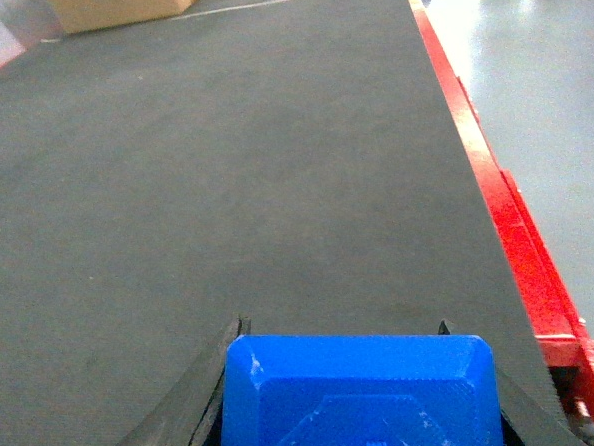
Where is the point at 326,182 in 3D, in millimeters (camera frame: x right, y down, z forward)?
(38, -52, 518)

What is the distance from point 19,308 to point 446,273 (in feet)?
1.500

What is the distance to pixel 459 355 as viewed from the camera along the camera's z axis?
63 millimetres

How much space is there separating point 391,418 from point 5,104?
125.2cm

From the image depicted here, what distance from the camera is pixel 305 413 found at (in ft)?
0.200

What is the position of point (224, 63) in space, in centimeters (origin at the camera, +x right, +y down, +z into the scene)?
(-16.7, -37.0, 94.3)

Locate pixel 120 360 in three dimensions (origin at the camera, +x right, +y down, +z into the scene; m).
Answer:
(-0.162, 0.127, 0.372)

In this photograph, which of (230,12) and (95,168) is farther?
(230,12)

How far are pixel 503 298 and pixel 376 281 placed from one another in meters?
0.111

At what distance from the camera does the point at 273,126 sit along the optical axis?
0.666 metres

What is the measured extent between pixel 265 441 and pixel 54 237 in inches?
22.87

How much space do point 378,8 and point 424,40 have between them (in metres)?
0.277

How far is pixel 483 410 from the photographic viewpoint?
60 millimetres

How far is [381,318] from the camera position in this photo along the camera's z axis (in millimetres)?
347

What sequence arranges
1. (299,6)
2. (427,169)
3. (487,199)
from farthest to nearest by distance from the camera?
1. (299,6)
2. (427,169)
3. (487,199)

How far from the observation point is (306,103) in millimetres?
705

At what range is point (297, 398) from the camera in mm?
61

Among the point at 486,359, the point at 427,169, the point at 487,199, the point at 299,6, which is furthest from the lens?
the point at 299,6

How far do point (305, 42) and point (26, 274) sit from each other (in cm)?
74.8

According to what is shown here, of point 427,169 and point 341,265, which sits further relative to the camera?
point 427,169

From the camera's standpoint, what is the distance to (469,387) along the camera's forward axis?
5.9cm

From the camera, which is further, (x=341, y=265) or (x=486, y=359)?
(x=341, y=265)

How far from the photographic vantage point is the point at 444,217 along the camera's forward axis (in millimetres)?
427
